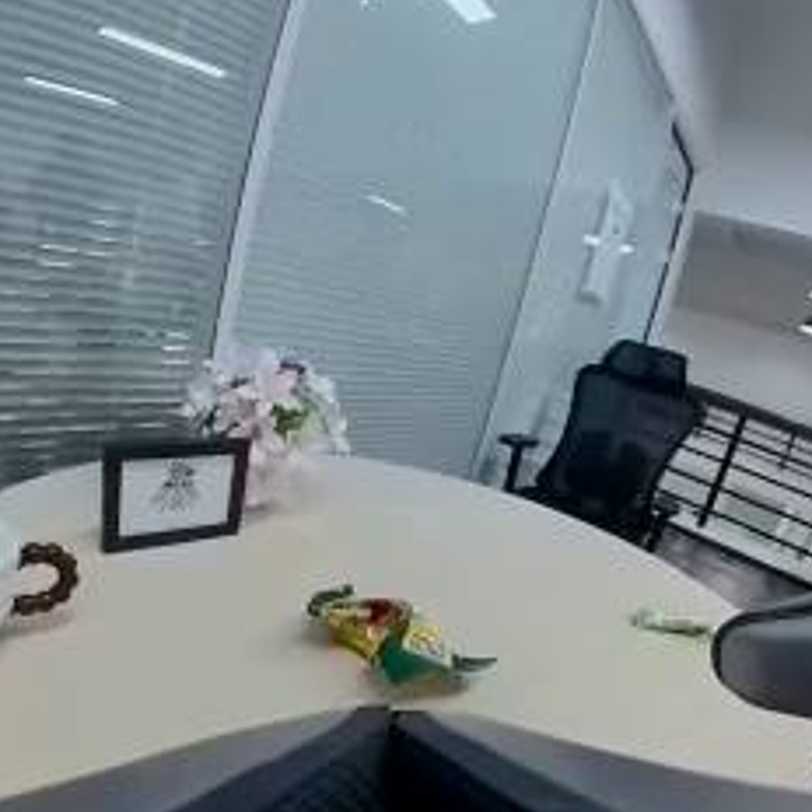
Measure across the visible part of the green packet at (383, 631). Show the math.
Real span ≈ 12.2 cm
Endpoints: (323, 592), (448, 675)
Span in pixels = sqrt((448 - 323)^2 + (675 - 592)^2) = 150 px
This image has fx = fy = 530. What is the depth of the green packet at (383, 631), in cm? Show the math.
Distance from the camera = focal length * real span / span in pixels = 530 * 12.2 / 150 = 43.1 cm
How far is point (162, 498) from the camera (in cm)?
49.4
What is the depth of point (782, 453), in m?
3.058
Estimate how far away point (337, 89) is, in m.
0.849
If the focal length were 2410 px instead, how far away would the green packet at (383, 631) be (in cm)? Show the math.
Distance from the camera = focal length * real span / span in pixels = 2410 * 12.2 / 150 = 196.0 cm
